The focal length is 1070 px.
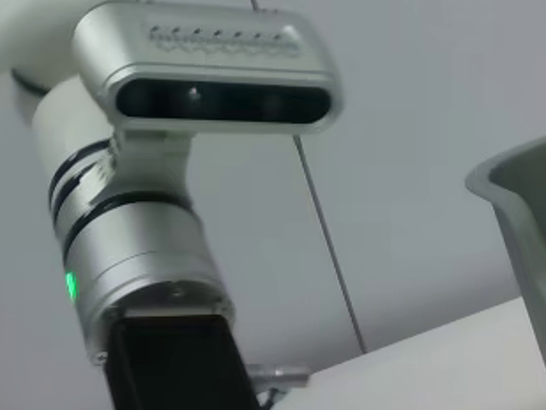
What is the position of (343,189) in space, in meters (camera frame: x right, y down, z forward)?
(0.054, -0.012, 0.825)

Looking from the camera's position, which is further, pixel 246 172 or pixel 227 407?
pixel 246 172

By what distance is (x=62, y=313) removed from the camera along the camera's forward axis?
0.801 meters

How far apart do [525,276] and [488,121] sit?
16.58 inches

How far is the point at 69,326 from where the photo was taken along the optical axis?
0.803 metres

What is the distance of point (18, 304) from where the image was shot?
794 mm

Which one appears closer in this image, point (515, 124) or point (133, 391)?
point (133, 391)

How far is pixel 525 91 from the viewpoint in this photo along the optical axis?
83.0 centimetres

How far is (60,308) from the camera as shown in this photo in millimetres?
800

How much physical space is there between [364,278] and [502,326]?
0.106 metres

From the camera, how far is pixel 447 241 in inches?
33.38

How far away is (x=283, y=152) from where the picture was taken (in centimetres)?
81.0

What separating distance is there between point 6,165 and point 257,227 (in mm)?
195

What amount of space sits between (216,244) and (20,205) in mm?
151

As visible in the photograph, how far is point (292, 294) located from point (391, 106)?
162mm

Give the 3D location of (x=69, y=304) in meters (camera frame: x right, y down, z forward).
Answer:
(-0.153, 0.076, 0.802)

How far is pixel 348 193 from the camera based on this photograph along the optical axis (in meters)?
0.826

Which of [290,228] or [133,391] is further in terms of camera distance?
[290,228]

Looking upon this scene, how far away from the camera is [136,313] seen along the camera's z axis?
42.0 cm

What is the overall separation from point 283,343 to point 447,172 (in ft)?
0.599

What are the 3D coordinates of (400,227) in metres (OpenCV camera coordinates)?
(0.097, 0.017, 0.839)
